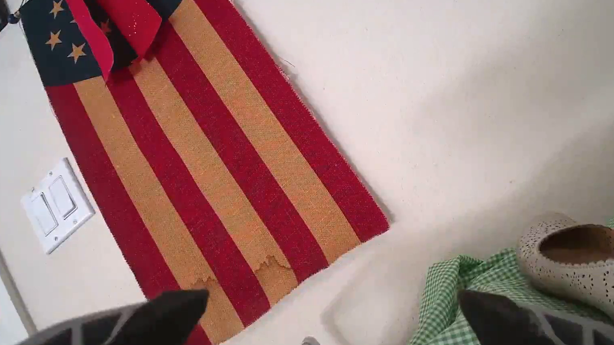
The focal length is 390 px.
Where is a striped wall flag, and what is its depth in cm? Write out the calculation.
Location: (223, 191)
Edges: (90, 190), (272, 60)
Apparent size = sqrt((272 - 90)**2 + (190 - 60)**2) = 224 px
Physical size ~ 33.6 cm
Depth = focal length * physical size / apparent size = 390 * 33.6 / 224 = 58.5 cm
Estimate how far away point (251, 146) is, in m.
0.548
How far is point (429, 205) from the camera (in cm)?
51.4
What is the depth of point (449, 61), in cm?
52.9
